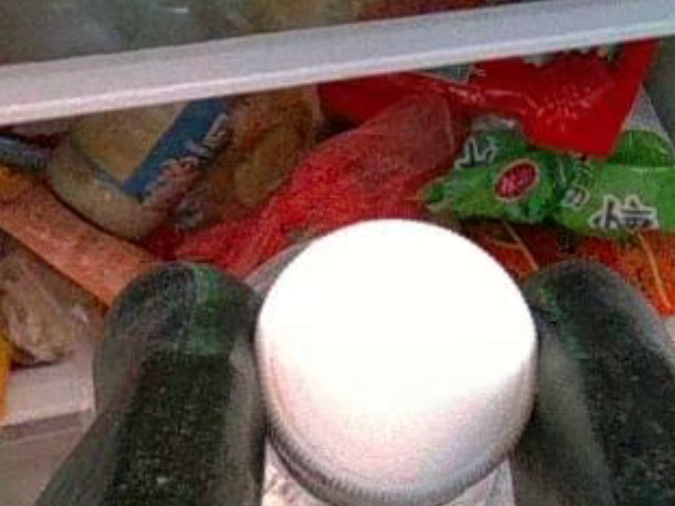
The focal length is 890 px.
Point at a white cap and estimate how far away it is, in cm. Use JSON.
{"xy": [396, 335], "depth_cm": 8.5}
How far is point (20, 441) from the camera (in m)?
0.537
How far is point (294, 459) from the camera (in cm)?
8.6
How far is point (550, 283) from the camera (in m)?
0.097
